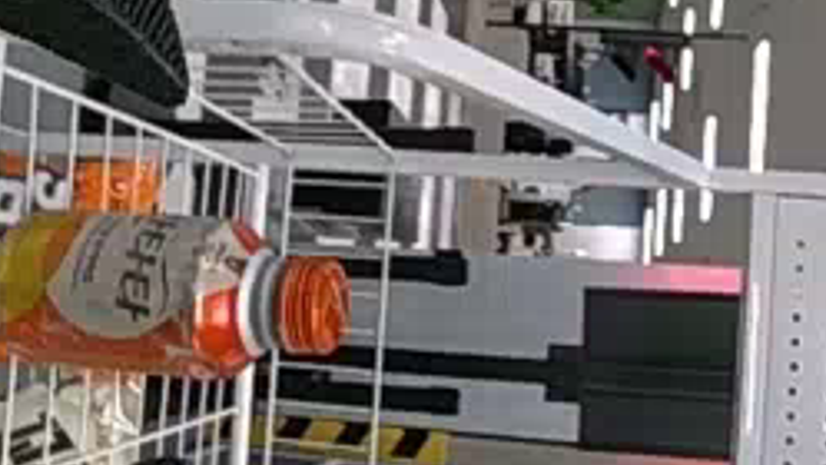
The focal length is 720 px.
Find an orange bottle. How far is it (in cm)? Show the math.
Pixel: (150, 293)
Opposite edges: (162, 373), (170, 217)
Apparent size = sqrt((170 - 162)^2 + (373 - 217)^2) = 156 px
Real size ≈ 6.0 cm
Depth = focal length * real size / apparent size = 720 * 6.0 / 156 = 27.7 cm
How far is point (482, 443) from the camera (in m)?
2.174
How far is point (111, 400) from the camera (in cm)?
52.0
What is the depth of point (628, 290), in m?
1.486
